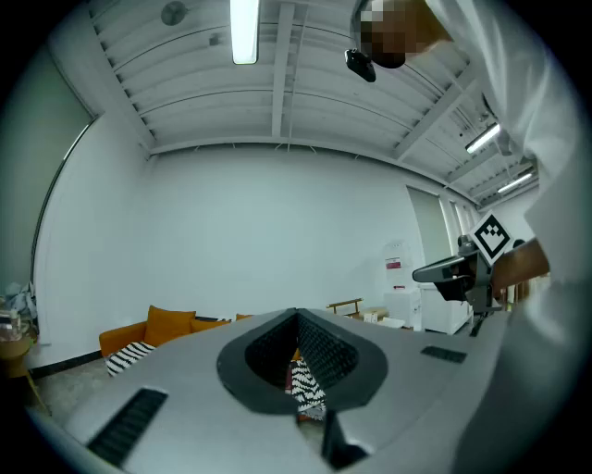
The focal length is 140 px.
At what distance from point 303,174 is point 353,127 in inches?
41.16

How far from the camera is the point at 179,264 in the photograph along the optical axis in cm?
121.8

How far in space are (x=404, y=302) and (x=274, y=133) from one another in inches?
93.25

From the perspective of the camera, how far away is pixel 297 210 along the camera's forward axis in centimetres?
157.5

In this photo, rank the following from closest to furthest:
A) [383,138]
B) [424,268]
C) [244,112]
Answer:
[424,268], [244,112], [383,138]

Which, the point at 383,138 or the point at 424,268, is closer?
the point at 424,268

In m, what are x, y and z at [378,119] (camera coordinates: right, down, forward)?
(1.157, -1.642, 1.413)

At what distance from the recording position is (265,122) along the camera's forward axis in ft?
5.045

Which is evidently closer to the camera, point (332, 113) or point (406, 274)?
point (406, 274)

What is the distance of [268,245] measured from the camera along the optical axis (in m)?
1.419

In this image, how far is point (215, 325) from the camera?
38.58 inches

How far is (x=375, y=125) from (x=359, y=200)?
1.166 m

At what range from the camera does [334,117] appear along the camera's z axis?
4.826 feet

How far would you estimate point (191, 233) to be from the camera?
4.362ft

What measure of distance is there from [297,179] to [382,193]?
1.309 m

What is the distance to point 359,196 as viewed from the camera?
176.7 cm

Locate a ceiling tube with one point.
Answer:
(243, 28)

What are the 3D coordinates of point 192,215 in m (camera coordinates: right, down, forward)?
(-1.176, -0.266, 1.388)
